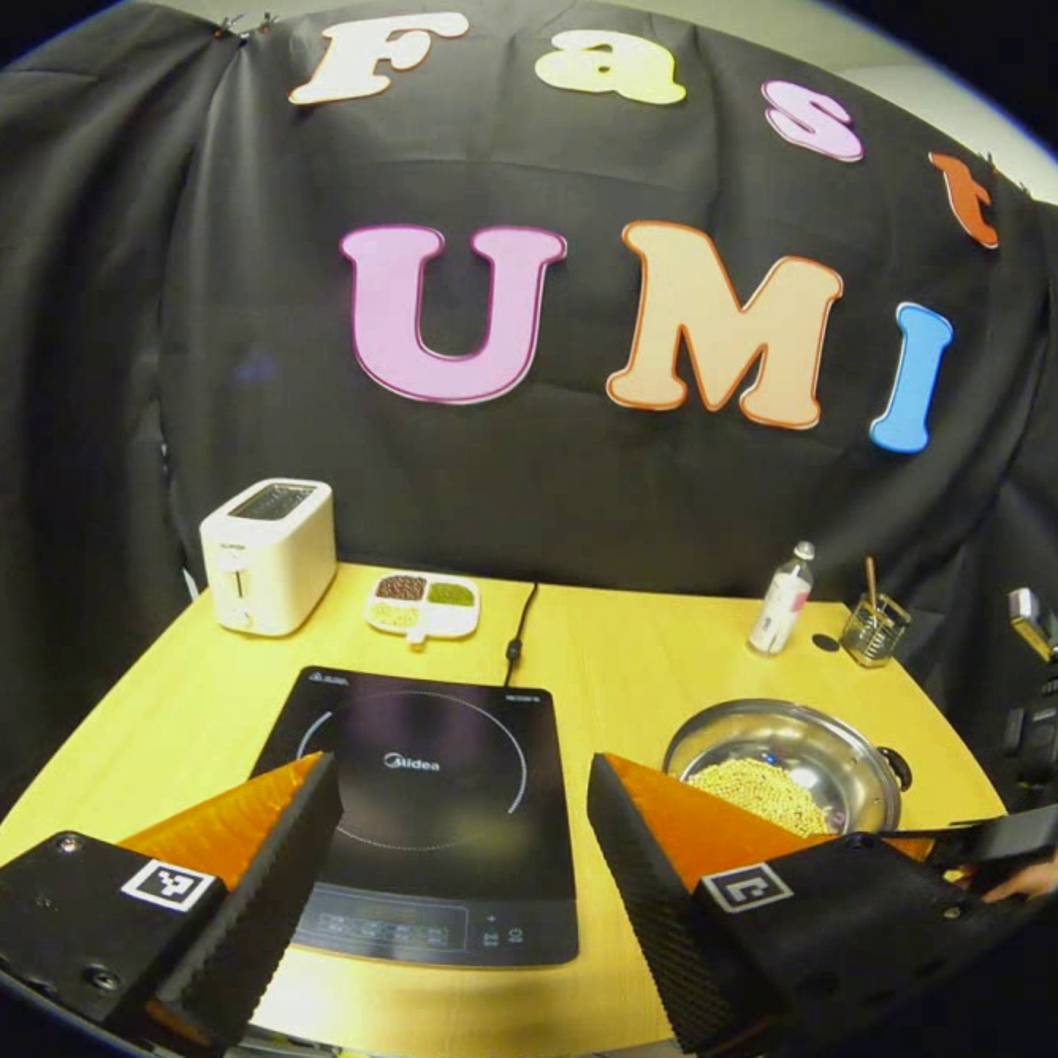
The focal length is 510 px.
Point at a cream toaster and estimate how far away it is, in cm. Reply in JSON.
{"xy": [265, 534], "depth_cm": 58.9}
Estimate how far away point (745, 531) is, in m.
0.769
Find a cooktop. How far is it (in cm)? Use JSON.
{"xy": [447, 890], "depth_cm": 27.7}
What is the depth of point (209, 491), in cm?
82.9
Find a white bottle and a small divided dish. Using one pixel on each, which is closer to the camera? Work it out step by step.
White bottle: pixel (786, 597), depth ≈ 61.8 cm
Small divided dish: pixel (420, 605), depth ≈ 73.2 cm
Comparison: 61.8 < 73.2
Closer: white bottle
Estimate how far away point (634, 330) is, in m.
0.653
